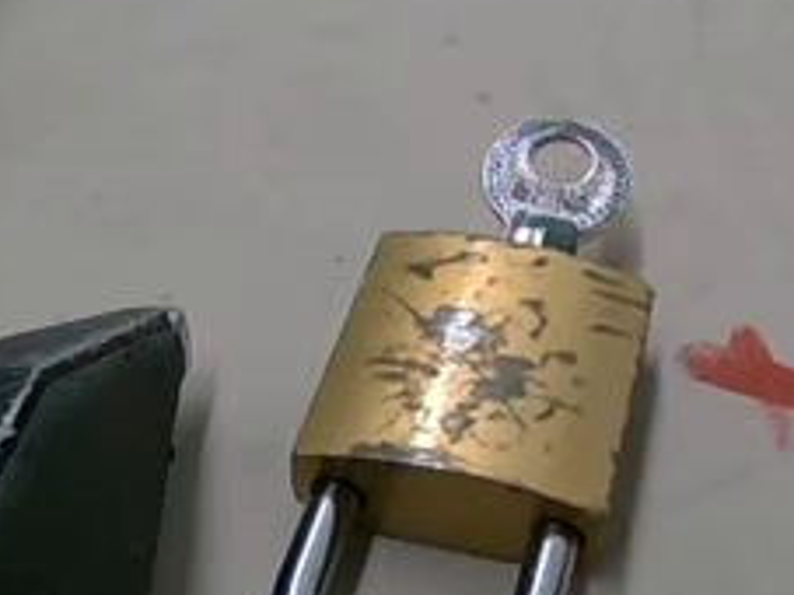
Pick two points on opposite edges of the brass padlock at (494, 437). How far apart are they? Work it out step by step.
Actual size ≈ 2.2 cm
Opposite edges: (315, 401), (616, 462)
Size in pixels = sqrt((616 - 315)^2 + (462 - 401)^2) = 307 px
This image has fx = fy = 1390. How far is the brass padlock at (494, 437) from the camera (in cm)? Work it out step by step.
Depth = focal length * actual size / size in pixels = 1390 * 2.2 / 307 = 10.0 cm
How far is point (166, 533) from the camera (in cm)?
10.4
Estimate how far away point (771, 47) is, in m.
0.142
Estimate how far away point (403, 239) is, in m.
0.112
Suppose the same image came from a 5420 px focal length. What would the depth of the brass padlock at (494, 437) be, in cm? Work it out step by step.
Depth = focal length * actual size / size in pixels = 5420 * 2.2 / 307 = 38.8 cm
